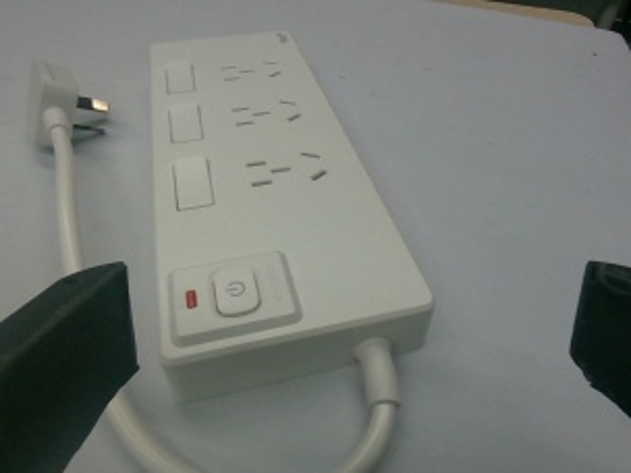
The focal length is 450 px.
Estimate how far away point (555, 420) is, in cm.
14.1
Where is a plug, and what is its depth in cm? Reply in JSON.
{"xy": [55, 94], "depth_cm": 21.3}
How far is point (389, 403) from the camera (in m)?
0.133
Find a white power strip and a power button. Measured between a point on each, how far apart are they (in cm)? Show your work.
White power strip: pixel (291, 281), depth ~ 14.6 cm
Power button: pixel (237, 295), depth ~ 13.9 cm
Offset in the image plane ~ 1.7 cm
Depth offset = 14.6 - 13.9 = 0.7 cm
Total distance = sqrt(offset in the image plane**2 + depth offset**2) = sqrt(1.7**2 + 0.7**2) = 1.8 cm
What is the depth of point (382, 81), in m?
0.288
